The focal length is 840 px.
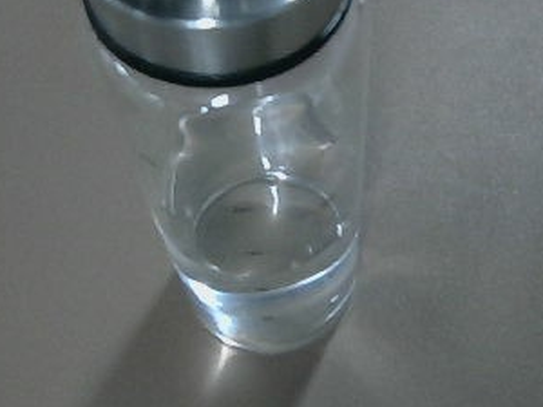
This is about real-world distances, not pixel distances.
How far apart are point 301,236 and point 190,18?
84mm

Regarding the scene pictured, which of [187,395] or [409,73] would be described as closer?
[187,395]

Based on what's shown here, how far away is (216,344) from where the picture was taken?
0.286 meters

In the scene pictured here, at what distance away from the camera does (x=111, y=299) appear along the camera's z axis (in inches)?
11.64

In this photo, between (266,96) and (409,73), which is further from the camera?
(409,73)

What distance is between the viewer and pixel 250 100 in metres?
0.156

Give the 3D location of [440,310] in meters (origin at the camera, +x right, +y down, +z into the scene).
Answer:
(0.058, 0.037, 0.284)

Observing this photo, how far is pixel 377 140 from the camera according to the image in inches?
12.42

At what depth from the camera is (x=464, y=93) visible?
0.322 meters

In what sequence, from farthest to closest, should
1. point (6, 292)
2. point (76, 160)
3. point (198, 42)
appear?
point (76, 160) > point (6, 292) > point (198, 42)

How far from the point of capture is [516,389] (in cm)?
27.0

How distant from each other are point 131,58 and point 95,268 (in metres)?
0.161

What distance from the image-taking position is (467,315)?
0.283 m

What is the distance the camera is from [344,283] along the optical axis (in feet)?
0.888

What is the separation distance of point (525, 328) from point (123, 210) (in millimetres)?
149

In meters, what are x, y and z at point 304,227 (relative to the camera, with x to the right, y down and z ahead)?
(0.008, 0.006, 0.209)

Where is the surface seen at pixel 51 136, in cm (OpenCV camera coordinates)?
(-8.3, -2.5, 32.7)

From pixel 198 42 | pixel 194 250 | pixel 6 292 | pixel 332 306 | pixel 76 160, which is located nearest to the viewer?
pixel 198 42

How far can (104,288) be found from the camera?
0.977 ft

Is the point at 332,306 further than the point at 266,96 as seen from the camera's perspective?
Yes

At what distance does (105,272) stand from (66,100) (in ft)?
0.247

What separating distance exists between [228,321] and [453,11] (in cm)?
16.5

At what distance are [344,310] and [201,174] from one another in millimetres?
121
